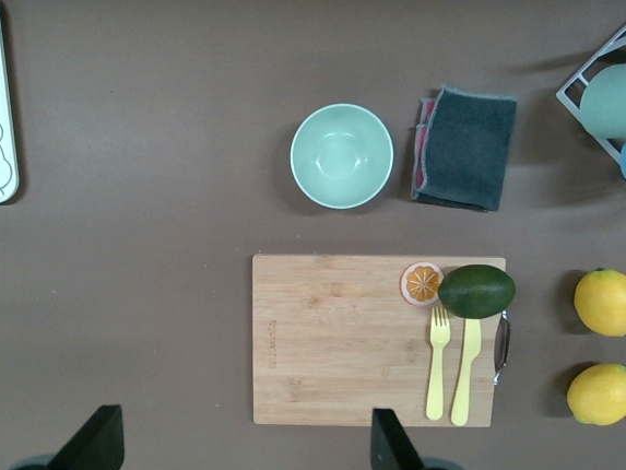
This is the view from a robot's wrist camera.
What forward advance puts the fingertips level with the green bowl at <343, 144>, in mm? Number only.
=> 387
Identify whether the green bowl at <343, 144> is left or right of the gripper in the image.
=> right
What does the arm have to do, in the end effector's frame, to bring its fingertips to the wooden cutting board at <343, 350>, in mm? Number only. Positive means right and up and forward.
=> 101, -103, 397
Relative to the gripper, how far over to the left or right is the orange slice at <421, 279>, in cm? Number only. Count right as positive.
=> 19.8
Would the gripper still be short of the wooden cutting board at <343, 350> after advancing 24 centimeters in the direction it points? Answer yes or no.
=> Yes.
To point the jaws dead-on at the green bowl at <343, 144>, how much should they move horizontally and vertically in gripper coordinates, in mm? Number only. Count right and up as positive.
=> 95, 166
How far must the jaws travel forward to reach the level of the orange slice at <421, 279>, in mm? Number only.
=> 383
